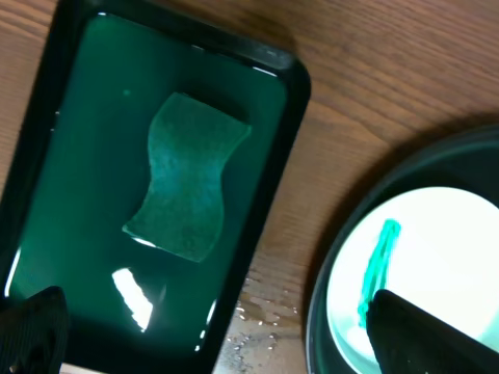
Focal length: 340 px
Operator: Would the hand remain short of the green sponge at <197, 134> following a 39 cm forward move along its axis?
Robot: No.
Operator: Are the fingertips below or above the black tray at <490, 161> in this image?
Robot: In the image, the fingertips are below the black tray at <490, 161>.
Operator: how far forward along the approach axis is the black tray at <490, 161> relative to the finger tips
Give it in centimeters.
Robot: The black tray at <490, 161>: 21.3 cm.
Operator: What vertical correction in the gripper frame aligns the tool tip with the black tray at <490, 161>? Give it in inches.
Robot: Move the gripper 1.6 in down.
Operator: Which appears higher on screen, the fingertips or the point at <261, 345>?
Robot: The fingertips are higher in the picture.
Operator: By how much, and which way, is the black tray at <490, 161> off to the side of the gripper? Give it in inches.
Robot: Looks like 9.7 in right.
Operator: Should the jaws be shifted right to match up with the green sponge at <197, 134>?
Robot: No.
